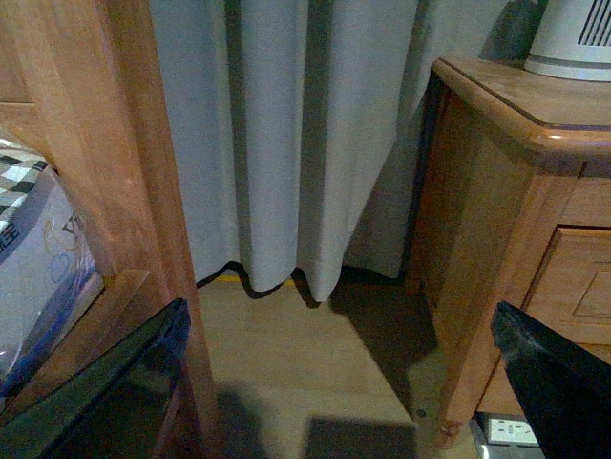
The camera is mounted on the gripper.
Prompt: distance from camera to the curtain @ (287, 134), in m? Number only.
Response: 0.670

Prompt: In this picture, how far from the camera is the wooden shelf post @ (115, 172), in m? Number only.
Response: 0.284

Prompt: Tell me how far it is between the curtain @ (287, 134) and the spot at pixel (446, 26). Use m. Number only.
Response: 0.305

Prompt: Assess if the spot at pixel (218, 127) is at a larger distance from the camera than the spot at pixel (571, 87). Answer yes or no.
Response: yes

Prompt: Compute the norm of the vector from the spot at pixel (571, 87) to the wooden shelf post @ (115, 172). Use m. Number only.
Response: 0.522

Prompt: Estimate depth: the spot at pixel (223, 194). Use m. Number only.
Response: 0.772

Prompt: I need the actual distance from the spot at pixel (112, 27) to the spot at pixel (175, 377), not the on-screen one. Use m. Number only.
Response: 0.237

Prompt: At what distance from the camera does the spot at pixel (112, 27) appear, in m? Number only.
Response: 0.238

